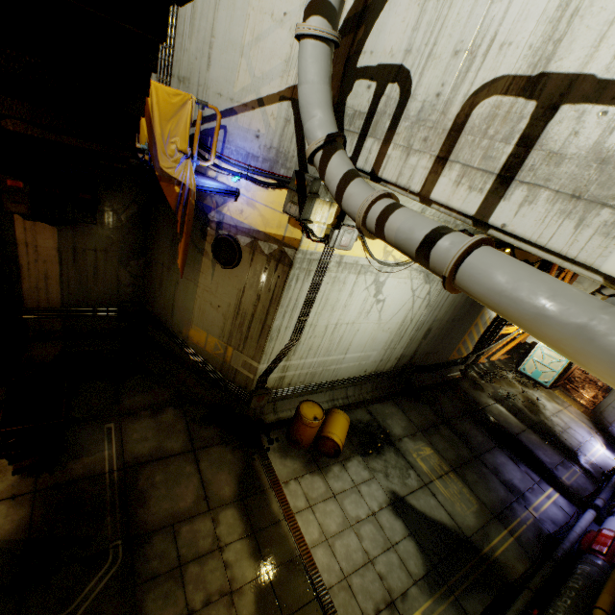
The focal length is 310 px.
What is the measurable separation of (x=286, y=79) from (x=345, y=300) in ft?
16.4

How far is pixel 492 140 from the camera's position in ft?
10.8

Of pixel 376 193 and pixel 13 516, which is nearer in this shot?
pixel 376 193

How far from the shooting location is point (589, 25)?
2.65 metres

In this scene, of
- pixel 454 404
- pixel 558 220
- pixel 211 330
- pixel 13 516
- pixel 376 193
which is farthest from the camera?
pixel 454 404

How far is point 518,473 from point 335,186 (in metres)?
12.1

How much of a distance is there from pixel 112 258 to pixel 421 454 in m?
11.0

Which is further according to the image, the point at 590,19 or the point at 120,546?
the point at 120,546

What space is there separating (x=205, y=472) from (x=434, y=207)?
7444mm

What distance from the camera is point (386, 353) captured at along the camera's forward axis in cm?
1107

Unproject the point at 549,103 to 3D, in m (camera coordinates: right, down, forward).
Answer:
(2.26, -1.91, 2.88)

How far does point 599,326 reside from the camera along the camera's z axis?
2180mm

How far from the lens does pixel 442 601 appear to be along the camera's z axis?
667 centimetres

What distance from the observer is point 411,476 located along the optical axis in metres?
9.20

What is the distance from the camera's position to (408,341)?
37.4 feet

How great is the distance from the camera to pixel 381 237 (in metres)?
3.90

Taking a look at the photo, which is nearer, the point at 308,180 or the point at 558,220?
the point at 558,220

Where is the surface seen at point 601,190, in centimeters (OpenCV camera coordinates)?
(247, -98, 259)

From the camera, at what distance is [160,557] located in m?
5.76

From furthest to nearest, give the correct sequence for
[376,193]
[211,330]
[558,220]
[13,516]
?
[211,330] → [13,516] → [376,193] → [558,220]

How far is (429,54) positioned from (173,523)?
29.7 ft

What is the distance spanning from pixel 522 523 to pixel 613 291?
1278 cm

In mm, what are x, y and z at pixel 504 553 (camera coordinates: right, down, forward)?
(5193, 6456, 8086)
